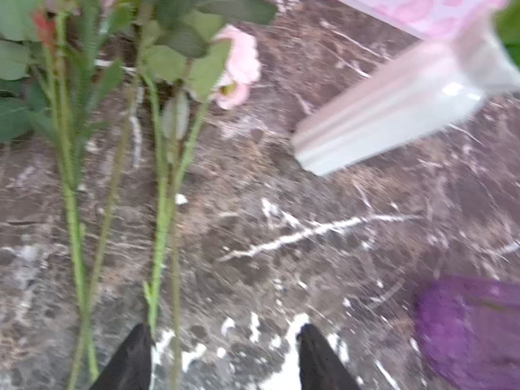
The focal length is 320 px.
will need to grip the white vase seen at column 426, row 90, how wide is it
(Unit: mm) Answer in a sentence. A gripper closing on the white vase seen at column 426, row 90 needs an opening of about 56 millimeters.
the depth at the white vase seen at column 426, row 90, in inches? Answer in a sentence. The distance from the camera to the white vase seen at column 426, row 90 is 8.3 inches.
